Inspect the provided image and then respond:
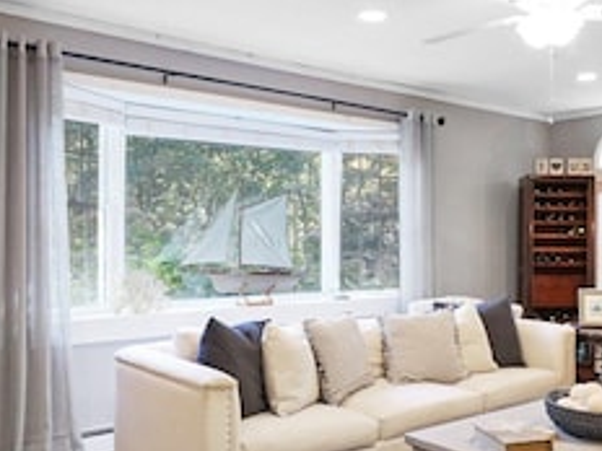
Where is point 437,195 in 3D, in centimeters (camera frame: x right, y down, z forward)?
(117, -24, 560)

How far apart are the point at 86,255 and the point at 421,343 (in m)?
2.04

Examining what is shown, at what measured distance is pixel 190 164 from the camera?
4.68m

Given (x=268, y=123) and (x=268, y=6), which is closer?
(x=268, y=6)

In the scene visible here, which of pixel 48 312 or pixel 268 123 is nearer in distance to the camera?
pixel 48 312

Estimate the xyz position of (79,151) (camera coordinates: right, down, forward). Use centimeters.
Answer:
(-124, -42, 426)

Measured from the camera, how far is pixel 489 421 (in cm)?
266

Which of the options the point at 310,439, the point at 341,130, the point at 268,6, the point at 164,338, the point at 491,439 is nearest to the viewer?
the point at 491,439

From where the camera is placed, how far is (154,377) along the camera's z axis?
10.4 feet

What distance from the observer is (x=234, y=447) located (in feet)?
9.27

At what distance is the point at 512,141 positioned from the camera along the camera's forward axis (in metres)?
6.16

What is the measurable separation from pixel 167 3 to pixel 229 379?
2.04 meters

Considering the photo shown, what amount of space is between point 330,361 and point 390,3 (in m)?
1.87

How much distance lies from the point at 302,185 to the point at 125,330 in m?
1.69

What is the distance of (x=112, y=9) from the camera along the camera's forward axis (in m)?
3.90

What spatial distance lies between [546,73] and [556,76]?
126 millimetres

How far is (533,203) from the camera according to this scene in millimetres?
5794

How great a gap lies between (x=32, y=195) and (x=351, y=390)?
1.93m

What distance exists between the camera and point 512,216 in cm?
609

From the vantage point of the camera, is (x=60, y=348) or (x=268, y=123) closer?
(x=60, y=348)

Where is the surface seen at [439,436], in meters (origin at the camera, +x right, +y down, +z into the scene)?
(0.56, 0.84, 2.61)

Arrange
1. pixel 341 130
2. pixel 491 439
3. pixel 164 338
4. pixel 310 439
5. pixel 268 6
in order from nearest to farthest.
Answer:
pixel 491 439 < pixel 310 439 < pixel 268 6 < pixel 164 338 < pixel 341 130

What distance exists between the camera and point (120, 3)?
3.80 m
